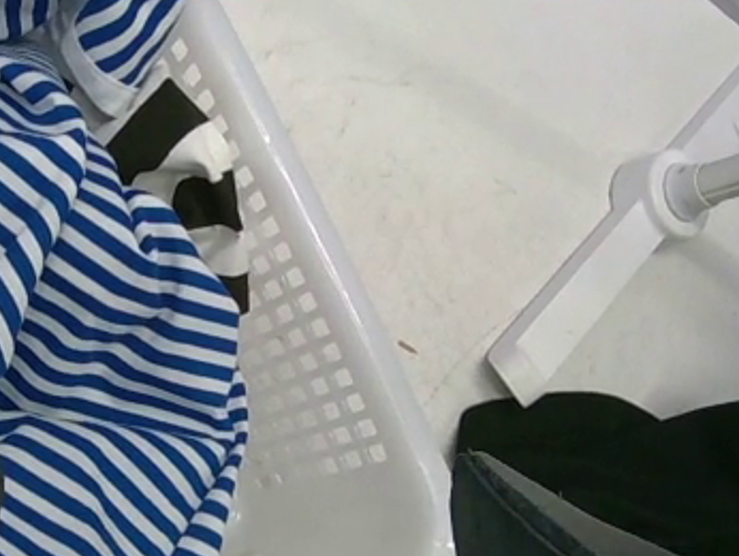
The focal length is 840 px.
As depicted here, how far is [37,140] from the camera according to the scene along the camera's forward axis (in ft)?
0.795

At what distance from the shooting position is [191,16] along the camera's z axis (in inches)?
11.83

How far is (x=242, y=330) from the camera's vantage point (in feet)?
1.099

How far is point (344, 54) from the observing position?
47.1 cm

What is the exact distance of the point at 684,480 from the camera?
0.471 meters

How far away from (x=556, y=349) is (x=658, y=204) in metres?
0.130

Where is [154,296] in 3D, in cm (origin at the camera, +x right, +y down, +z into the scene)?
(-6.9, 0.6, 26.4)

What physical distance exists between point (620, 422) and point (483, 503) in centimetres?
38.2

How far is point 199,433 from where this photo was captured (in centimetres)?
28.6

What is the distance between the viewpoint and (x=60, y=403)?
0.264m

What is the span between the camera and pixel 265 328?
0.327m

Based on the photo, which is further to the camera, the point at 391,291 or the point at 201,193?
the point at 391,291

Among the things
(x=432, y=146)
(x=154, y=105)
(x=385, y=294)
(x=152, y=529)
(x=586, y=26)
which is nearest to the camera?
(x=152, y=529)

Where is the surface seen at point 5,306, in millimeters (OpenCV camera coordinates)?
(-102, 7, 225)

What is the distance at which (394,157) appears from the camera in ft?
1.546

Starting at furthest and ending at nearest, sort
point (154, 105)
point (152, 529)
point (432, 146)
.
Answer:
1. point (432, 146)
2. point (154, 105)
3. point (152, 529)

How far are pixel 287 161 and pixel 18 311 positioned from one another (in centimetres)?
11.6

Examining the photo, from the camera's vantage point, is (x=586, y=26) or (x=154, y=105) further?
(x=586, y=26)

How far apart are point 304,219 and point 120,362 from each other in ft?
0.273

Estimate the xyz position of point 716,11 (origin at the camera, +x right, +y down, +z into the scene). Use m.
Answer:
(0.244, -0.187, 0.659)

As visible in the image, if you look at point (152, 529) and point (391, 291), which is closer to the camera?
point (152, 529)

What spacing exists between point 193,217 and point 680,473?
0.316m

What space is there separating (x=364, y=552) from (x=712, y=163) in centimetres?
34.6
